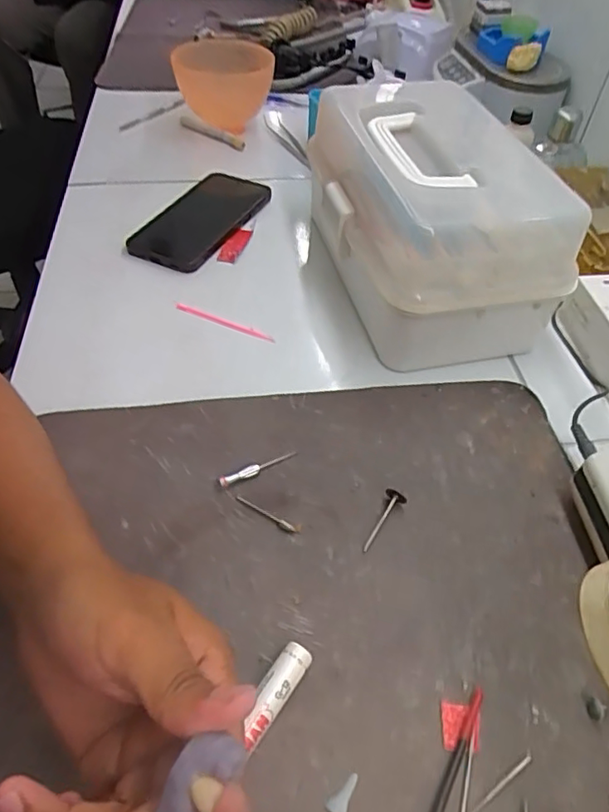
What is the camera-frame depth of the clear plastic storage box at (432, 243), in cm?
47.7
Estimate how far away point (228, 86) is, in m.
0.650
